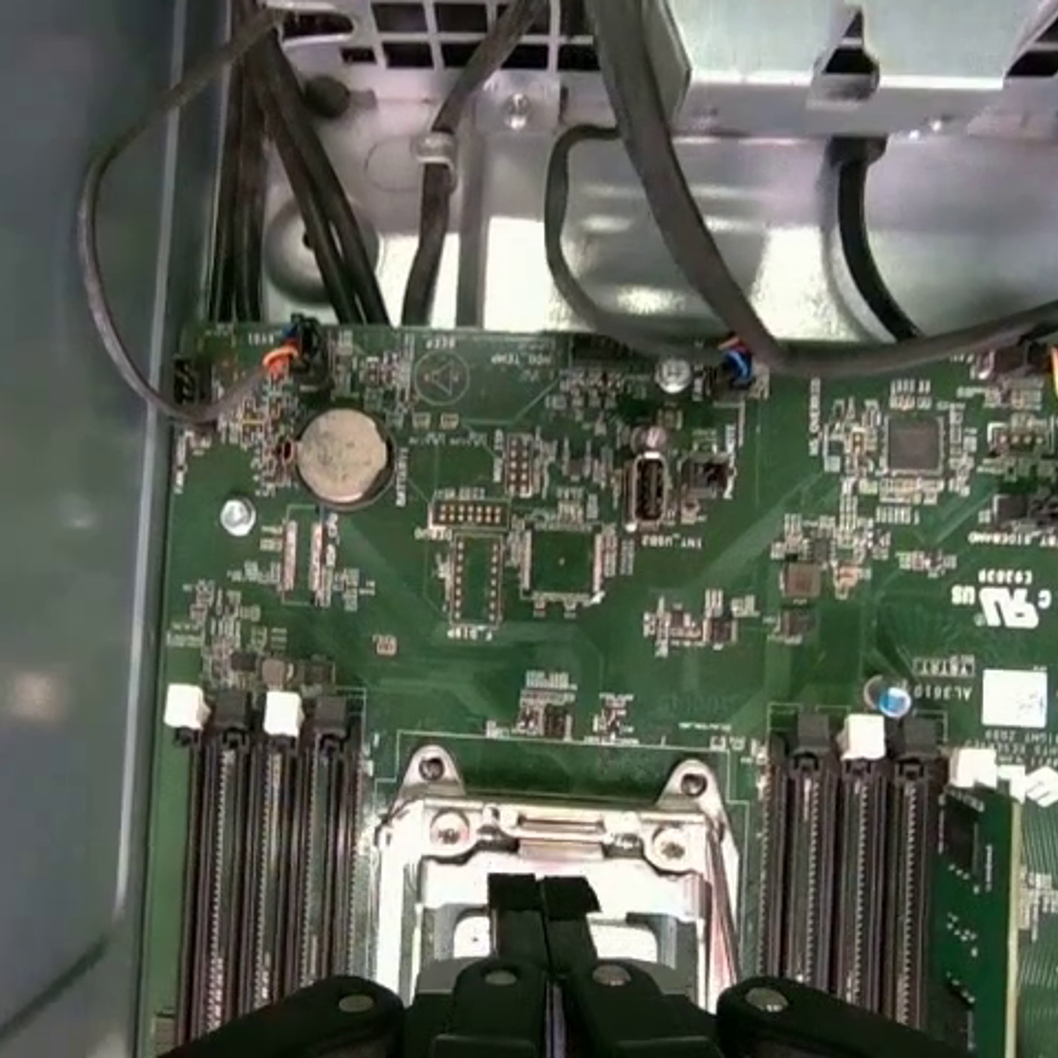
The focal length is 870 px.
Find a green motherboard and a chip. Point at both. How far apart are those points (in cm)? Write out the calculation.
Green motherboard: pixel (565, 563), depth ≈ 18.9 cm
Chip: pixel (911, 439), depth ≈ 18.6 cm
Gap across the image ≈ 7.8 cm
Depth gap = 18.9 - 18.6 = 0.3 cm
Straight-line distance = sqrt(gap across the image^2 + depth gap^2) = sqrt(7.8^2 + 0.3^2) = 7.8 cm
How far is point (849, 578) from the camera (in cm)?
18.4
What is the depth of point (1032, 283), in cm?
19.9
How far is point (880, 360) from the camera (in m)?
0.179
